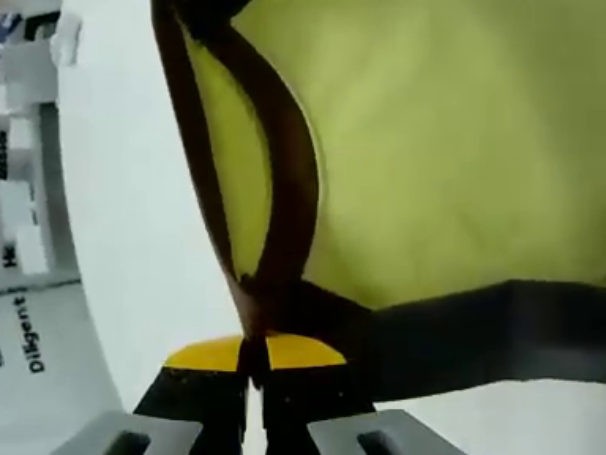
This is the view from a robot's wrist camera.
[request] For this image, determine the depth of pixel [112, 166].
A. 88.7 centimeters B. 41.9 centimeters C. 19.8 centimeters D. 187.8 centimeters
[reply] B. 41.9 centimeters
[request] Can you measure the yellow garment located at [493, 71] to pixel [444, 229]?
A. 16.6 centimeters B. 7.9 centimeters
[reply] B. 7.9 centimeters
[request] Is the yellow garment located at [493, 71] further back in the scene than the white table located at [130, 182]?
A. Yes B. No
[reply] B. No
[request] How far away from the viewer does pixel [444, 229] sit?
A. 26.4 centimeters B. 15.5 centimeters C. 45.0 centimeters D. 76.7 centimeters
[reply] B. 15.5 centimeters
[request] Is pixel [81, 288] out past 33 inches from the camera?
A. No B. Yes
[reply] B. Yes
